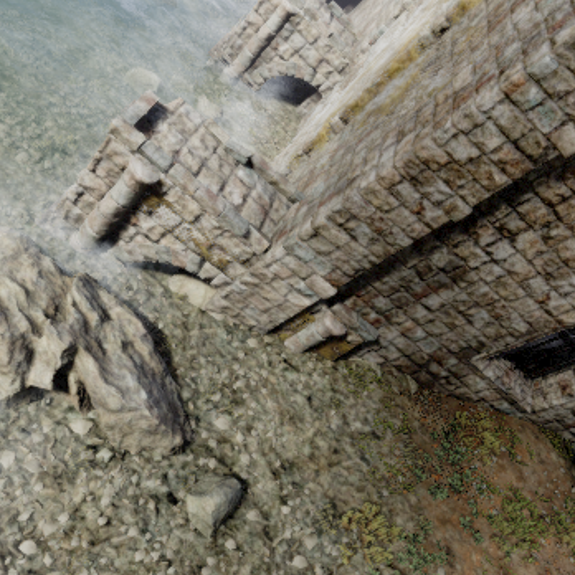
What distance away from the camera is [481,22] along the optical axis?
30.3 ft

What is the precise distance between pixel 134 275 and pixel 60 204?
207 centimetres

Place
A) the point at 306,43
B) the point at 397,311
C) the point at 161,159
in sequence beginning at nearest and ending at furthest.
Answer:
the point at 161,159
the point at 397,311
the point at 306,43

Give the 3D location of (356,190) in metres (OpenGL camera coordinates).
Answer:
(1.09, 1.53, -8.15)

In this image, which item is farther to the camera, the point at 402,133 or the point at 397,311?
the point at 397,311

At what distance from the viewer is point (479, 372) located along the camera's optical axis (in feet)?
35.2

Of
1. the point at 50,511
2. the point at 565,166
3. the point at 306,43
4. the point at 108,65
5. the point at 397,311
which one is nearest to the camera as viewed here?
the point at 565,166

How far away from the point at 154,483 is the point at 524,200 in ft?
23.5

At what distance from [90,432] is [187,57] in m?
12.9

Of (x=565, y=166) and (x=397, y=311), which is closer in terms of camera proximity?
(x=565, y=166)

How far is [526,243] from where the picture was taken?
8304 millimetres

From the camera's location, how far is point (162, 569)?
25.7 feet

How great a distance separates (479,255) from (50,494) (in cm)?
747

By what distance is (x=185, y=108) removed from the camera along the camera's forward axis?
10178mm

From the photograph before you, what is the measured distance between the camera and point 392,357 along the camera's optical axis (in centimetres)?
1108

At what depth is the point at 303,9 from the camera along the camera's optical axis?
1550cm

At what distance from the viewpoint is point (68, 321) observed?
334 inches

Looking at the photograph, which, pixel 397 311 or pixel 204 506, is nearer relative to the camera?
pixel 204 506

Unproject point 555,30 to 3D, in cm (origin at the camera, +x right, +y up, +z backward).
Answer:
(333, 319, -618)

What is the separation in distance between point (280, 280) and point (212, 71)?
10397 mm

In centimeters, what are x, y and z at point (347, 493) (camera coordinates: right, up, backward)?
(109, -359, -949)

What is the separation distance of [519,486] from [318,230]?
655cm

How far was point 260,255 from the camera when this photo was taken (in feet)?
32.0
